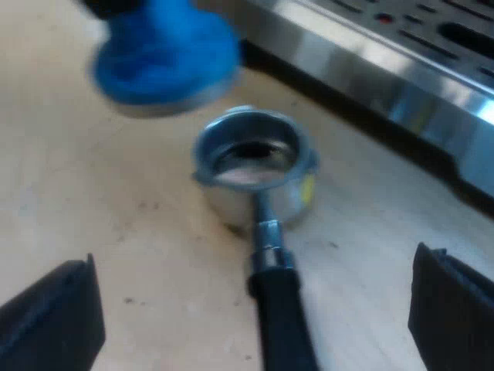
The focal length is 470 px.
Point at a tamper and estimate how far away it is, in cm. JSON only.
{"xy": [165, 54], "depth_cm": 14.0}
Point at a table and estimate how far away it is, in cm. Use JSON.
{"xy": [115, 217], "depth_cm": 25.2}
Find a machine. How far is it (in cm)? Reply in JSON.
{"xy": [400, 69], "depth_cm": 25.2}
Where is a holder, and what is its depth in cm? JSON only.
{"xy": [255, 167], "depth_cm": 25.5}
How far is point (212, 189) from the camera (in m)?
0.222
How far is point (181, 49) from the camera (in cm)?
14.1
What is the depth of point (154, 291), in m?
0.226
